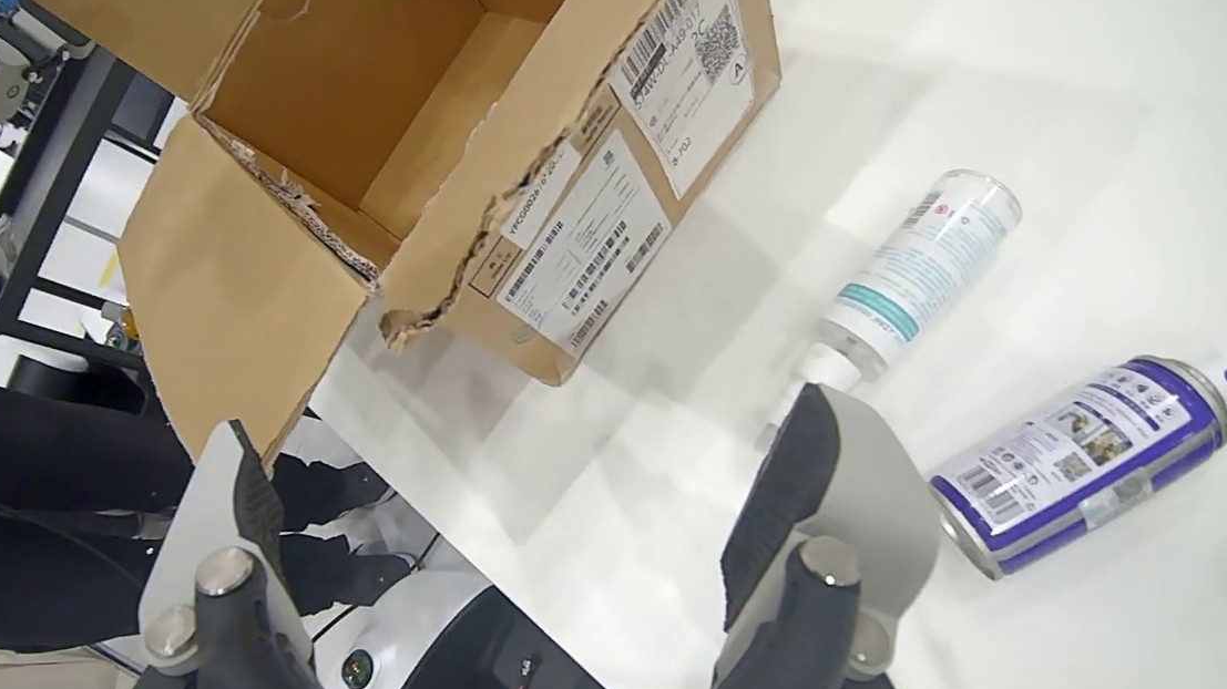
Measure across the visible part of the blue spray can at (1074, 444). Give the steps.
Actual size ≈ 4.9 cm
Opposite edges: (1048, 400), (1117, 518)
Size in pixels = √((1117 − 1048)² + (518 − 400)²) = 137 px
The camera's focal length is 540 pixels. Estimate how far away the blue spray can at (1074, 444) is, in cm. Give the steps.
Distance = focal length × actual size ÷ size in pixels = 540 × 4.9 ÷ 137 = 19.3 cm
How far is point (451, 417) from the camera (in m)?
0.393
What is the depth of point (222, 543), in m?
0.085
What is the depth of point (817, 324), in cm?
27.9
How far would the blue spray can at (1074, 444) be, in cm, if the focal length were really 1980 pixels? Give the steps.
Distance = focal length × actual size ÷ size in pixels = 1980 × 4.9 ÷ 137 = 70.8 cm
